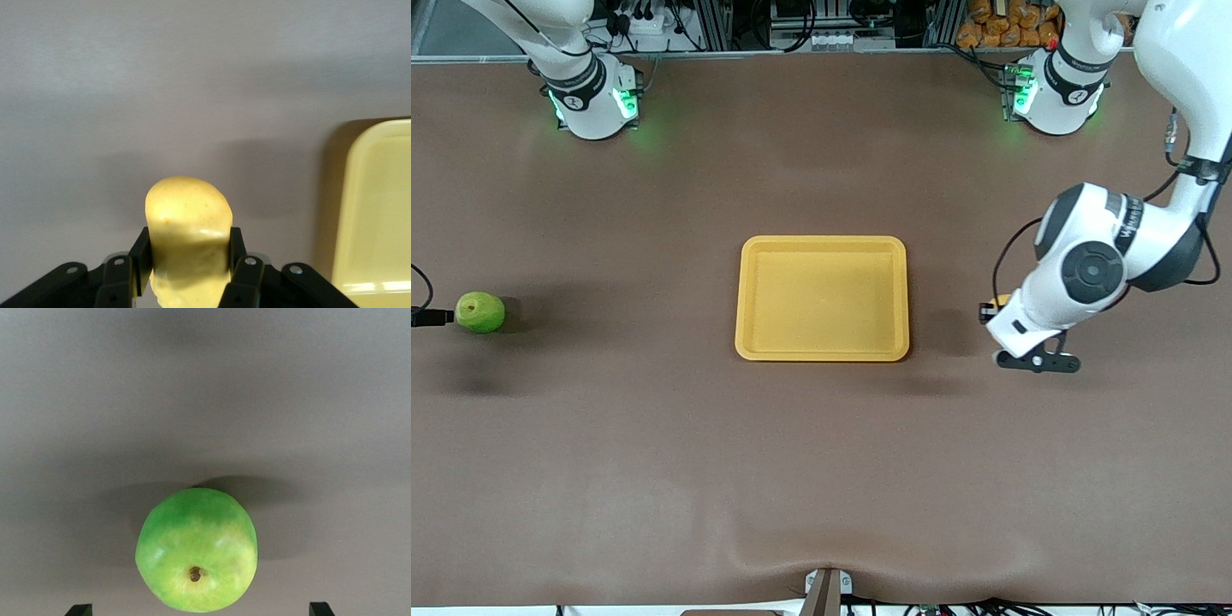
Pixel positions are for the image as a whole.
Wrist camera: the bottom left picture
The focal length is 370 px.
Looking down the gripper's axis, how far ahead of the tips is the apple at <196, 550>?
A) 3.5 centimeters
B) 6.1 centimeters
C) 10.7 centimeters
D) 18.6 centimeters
B)
